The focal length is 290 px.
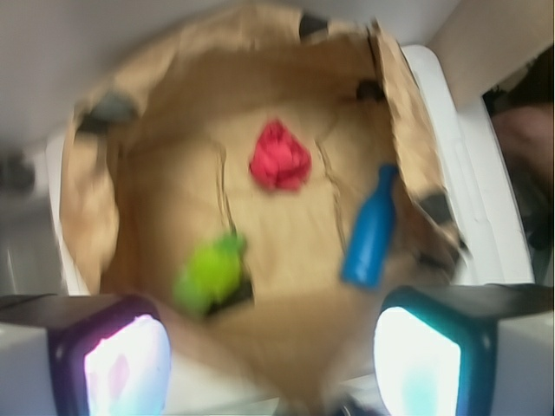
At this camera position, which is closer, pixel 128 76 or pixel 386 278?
pixel 128 76

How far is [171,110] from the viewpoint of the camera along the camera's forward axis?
26.0 cm

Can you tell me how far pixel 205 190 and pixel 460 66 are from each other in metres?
0.27

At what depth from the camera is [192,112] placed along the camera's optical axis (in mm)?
269

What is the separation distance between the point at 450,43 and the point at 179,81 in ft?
0.82

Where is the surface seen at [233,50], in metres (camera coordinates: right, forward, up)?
(-0.022, 0.206, 0.119)

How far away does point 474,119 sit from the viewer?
278 mm

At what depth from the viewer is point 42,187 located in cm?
28.2

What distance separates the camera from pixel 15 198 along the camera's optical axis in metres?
0.28

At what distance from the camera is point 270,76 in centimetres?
25.7

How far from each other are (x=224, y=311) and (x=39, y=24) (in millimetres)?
257

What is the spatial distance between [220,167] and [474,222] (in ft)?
0.83

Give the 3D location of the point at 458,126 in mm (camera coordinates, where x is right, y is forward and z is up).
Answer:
(196, 276, 86)

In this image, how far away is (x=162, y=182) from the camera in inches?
10.77

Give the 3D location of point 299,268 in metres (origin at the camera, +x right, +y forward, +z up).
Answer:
(0.033, 0.267, -0.052)

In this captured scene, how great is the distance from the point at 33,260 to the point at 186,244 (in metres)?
0.17

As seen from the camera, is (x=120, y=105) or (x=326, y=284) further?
(x=326, y=284)

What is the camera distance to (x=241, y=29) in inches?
7.64

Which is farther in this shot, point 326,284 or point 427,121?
point 326,284

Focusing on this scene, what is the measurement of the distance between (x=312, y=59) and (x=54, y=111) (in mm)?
239

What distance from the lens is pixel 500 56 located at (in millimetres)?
204
